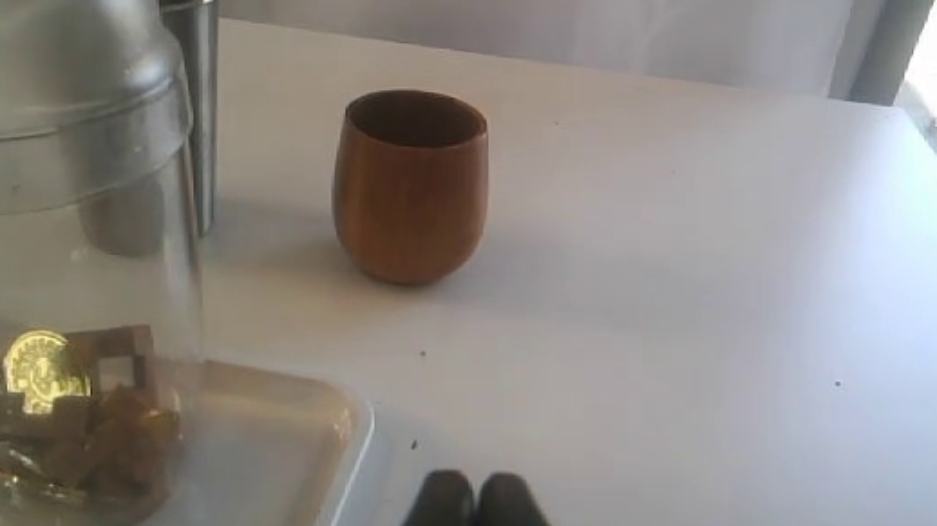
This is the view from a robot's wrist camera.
need width of the wooden cup
[1] 348 mm
[2] 33 mm
[3] 158 mm
[4] 72 mm
4
From where this photo was taken, how far away is the wooden cup?
[1] 870 mm
[2] 396 mm
2
